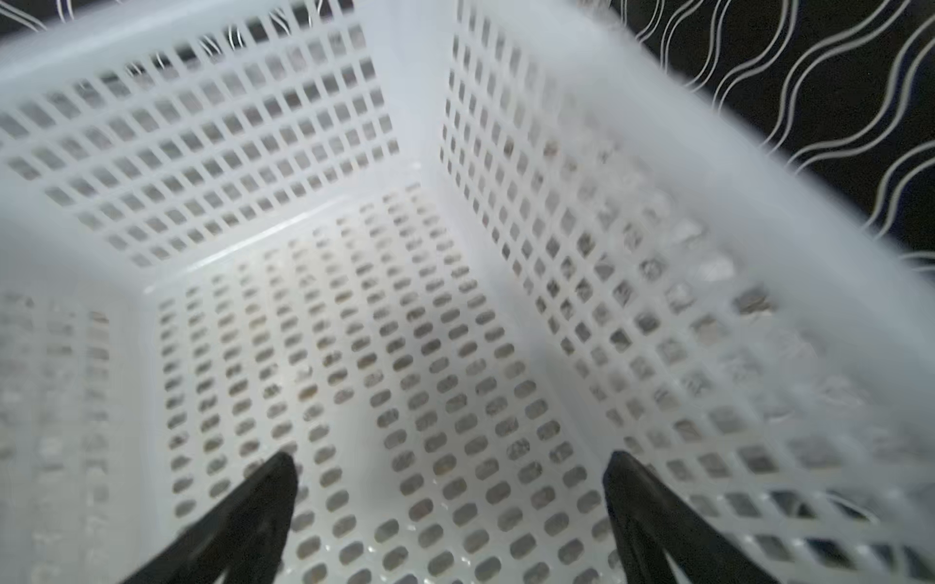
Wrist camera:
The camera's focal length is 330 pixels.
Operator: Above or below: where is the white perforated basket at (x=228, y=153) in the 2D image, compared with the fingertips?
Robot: above
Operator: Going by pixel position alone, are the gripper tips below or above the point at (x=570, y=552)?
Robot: above
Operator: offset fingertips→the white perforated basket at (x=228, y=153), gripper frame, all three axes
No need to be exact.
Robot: left by 6in, up by 3in and forward by 6in
